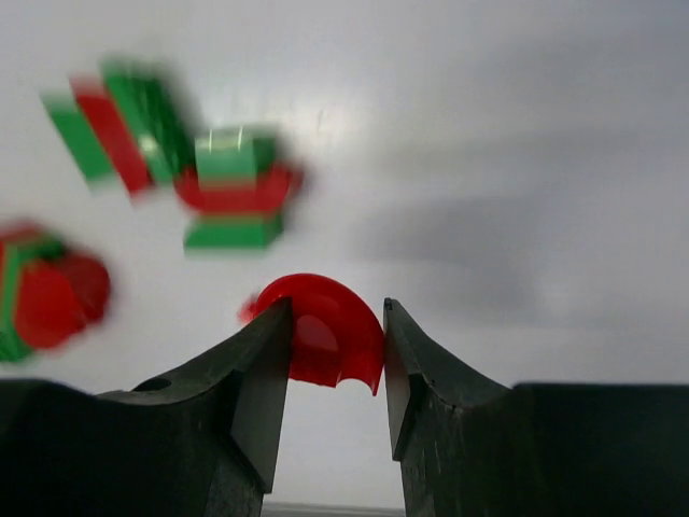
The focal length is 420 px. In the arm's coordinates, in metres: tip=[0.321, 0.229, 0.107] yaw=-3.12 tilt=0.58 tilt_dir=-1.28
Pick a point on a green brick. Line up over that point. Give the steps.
Green brick: at (89, 155)
Spot straight below the gripper: (337, 309)
Gap right in the image ≈ -0.147 m
Gap up in the image ≈ 0.046 m
Image right, in the arm's axes = (cos(yaw), sin(yaw)) = (cos(-3.12), sin(-3.12)) = (-1.000, -0.022)
Image up, in the arm's axes = (-sin(yaw), cos(yaw)) = (0.022, -1.000)
Move = gap right × image right + gap up × image up = -0.147 × (-1.000, -0.022) + 0.046 × (0.022, -1.000) = (0.148, -0.043) m
Goal = tip + move = (0.321, 0.229) + (0.148, -0.043) = (0.469, 0.186) m
Length of the move = √(0.148² + (-0.043)²) = 0.154 m
Already lined up (within 0.02 m)? 0.154 ≥ 0.02, so no
